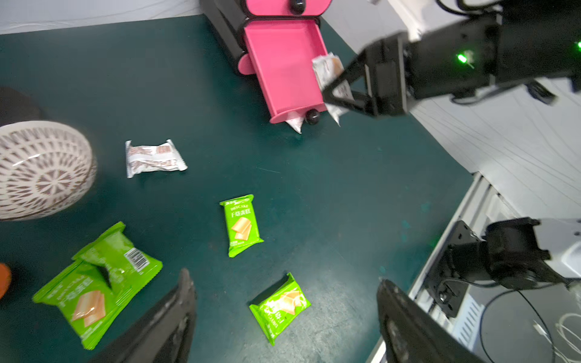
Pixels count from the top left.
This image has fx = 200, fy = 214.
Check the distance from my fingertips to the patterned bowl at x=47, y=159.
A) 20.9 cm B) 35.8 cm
B
